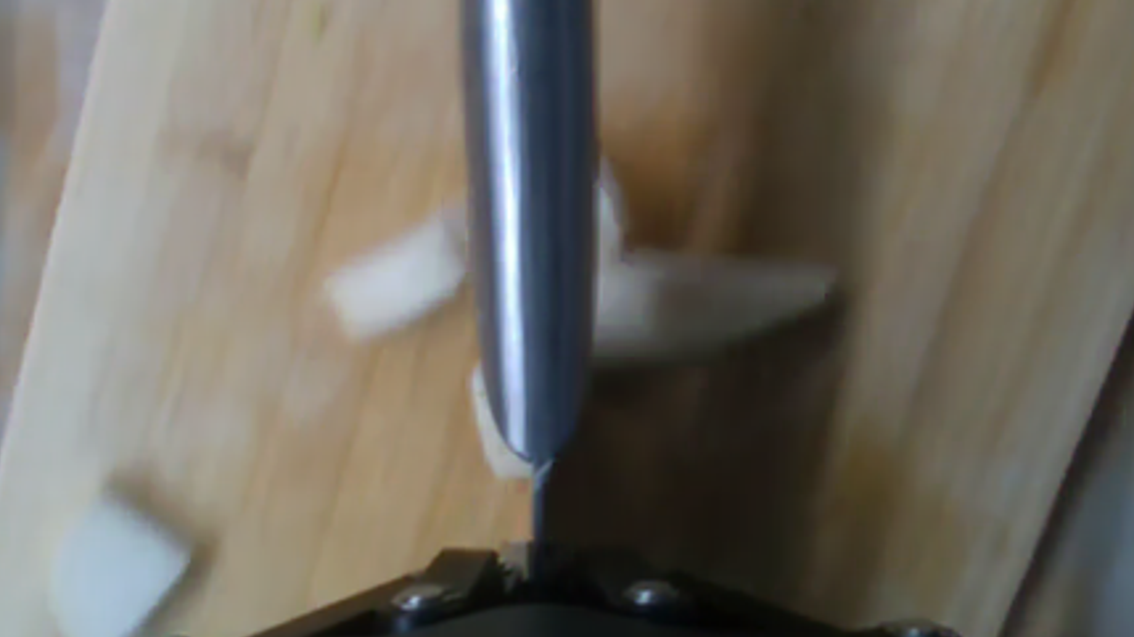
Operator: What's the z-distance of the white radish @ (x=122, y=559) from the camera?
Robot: About 0.271 meters.
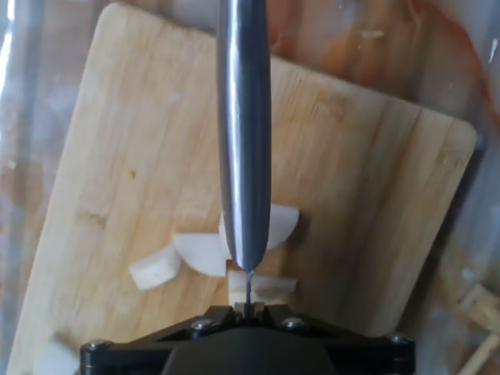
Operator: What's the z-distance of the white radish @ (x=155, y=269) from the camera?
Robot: About 0.282 meters.
